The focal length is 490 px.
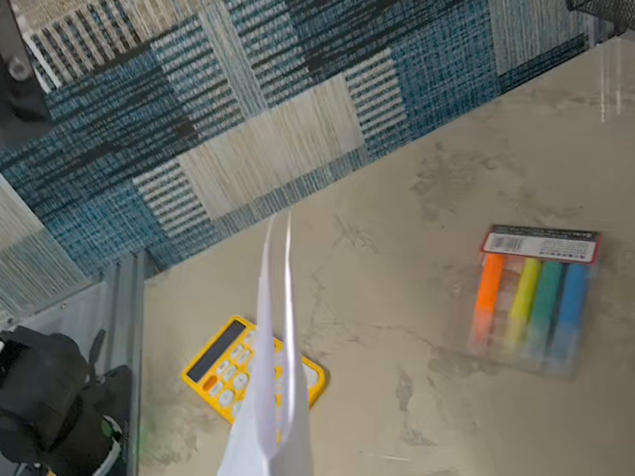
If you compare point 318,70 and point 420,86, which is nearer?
point 318,70

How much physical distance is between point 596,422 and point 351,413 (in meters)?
0.176

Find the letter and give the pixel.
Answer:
(259,417)

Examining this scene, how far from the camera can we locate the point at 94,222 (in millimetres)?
692

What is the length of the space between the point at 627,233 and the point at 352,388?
27.0 centimetres

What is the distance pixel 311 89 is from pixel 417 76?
0.498 ft

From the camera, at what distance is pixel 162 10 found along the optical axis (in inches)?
22.84

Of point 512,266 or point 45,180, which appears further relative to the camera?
point 45,180

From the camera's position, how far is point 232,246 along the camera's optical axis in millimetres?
658

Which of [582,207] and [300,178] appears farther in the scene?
[300,178]

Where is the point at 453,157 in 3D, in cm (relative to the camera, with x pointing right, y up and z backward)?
(16.3, 9.1, -62.1)

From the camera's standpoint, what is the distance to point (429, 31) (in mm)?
682

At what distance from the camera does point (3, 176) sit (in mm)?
625

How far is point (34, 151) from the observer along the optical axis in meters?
0.620

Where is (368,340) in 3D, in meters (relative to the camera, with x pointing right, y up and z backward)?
(0.046, -0.090, -0.468)

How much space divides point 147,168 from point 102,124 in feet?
0.262

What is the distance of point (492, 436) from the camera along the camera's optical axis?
0.369 meters

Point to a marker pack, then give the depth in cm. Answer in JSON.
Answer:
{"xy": [532, 305], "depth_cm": 42.0}

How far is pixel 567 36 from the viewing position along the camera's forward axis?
742mm
